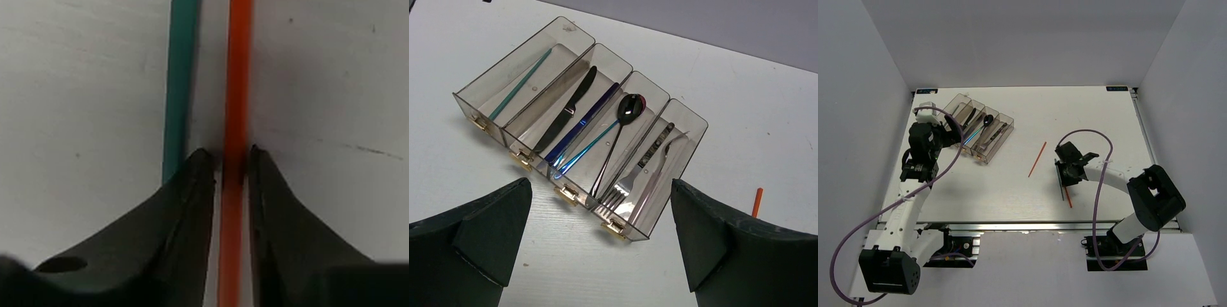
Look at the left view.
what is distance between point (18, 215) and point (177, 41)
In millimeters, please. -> The distance is about 76mm.
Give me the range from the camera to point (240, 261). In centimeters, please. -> Roughly 17.0cm.
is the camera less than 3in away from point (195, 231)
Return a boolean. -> false
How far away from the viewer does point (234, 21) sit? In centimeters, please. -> Estimated at 12.7cm.
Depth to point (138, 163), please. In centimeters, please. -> About 15.4cm.
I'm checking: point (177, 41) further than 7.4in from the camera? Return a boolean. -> false
